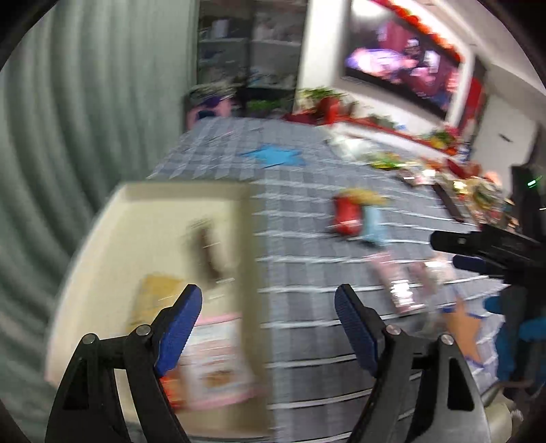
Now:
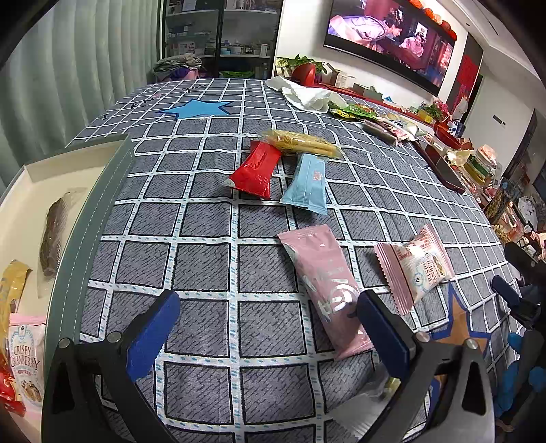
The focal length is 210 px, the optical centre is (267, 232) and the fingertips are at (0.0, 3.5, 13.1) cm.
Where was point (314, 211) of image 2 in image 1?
[379, 243]
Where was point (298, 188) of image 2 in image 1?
[369, 230]
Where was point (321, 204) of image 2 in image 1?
[382, 239]
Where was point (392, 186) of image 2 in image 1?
[418, 224]
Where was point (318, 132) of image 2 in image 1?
[367, 186]
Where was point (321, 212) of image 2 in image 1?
[383, 244]
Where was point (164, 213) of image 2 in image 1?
[296, 244]
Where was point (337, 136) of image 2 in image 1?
[379, 188]
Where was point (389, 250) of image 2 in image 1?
[421, 265]
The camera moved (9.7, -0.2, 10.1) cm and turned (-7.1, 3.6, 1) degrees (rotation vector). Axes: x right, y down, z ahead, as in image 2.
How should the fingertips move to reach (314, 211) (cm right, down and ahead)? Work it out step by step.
Same point in image 1: (379, 243)
Lens distortion: too large to triangulate
Estimated depth: about 15.3 cm
Right of the camera = (x - centre x) * depth / focal length = (314 - 267) * 15.3 / 210 = 3.4 cm
Down from the camera = (y - centre y) * depth / focal length = (211 - 232) * 15.3 / 210 = -1.5 cm
Offset = (right, down, depth) - fingertips = (3.4, -1.5, 15.3) - (0.0, 3.5, 13.1) = (3.4, -5.0, 2.2) cm
Between the fingers? no
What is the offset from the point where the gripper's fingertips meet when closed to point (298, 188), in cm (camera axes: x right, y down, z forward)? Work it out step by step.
Same point in image 1: (369, 230)
Lens distortion: too large to triangulate
Estimated depth: about 16.3 cm
Right of the camera = (x - centre x) * depth / focal length = (298 - 267) * 16.3 / 210 = 2.4 cm
Down from the camera = (y - centre y) * depth / focal length = (188 - 232) * 16.3 / 210 = -3.4 cm
Offset = (right, down, depth) - fingertips = (2.4, -3.4, 16.3) - (0.0, 3.5, 13.1) = (2.4, -6.9, 3.2) cm
Between the fingers? no
